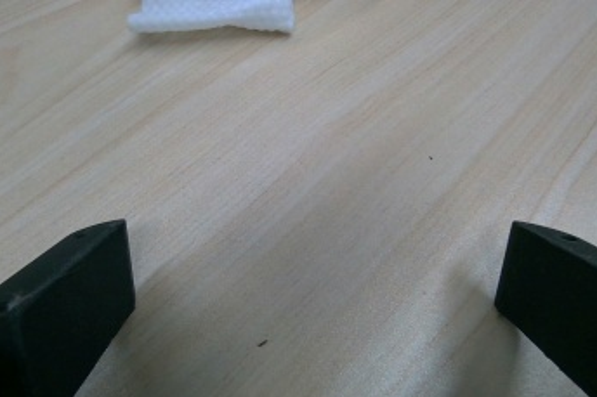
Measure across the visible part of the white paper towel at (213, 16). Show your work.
True size: about 5.7 cm
Edge pixels: (131, 16), (292, 16)
Size in pixels = 292 - 131 = 161 px
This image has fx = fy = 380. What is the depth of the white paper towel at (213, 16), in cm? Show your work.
Depth = focal length * true size / size in pixels = 380 * 5.7 / 161 = 13.5 cm
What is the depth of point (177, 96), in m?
0.129
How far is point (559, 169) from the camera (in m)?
0.115
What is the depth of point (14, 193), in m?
0.111
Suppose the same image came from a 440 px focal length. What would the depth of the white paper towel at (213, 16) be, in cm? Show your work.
Depth = focal length * true size / size in pixels = 440 * 5.7 / 161 = 15.6 cm
